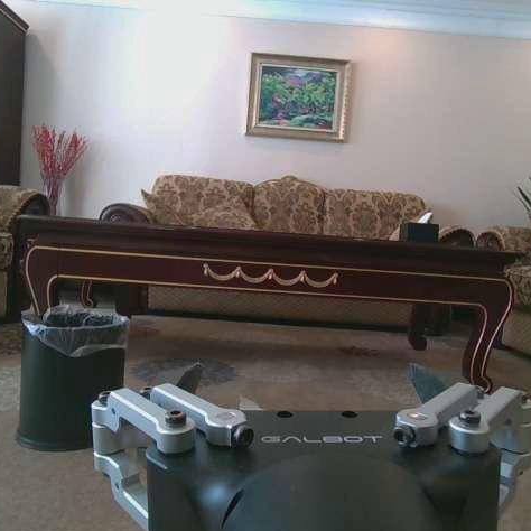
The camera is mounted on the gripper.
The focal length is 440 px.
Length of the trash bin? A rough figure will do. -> roughly 34 centimetres
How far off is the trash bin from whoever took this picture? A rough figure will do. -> roughly 91 centimetres
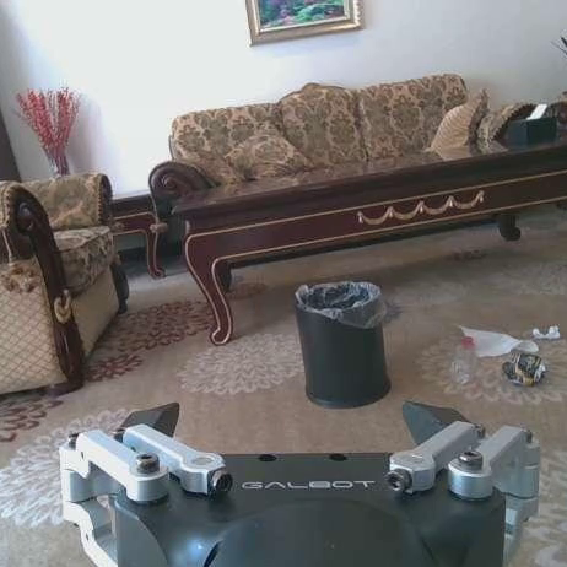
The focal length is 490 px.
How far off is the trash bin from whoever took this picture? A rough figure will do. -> roughly 114 centimetres
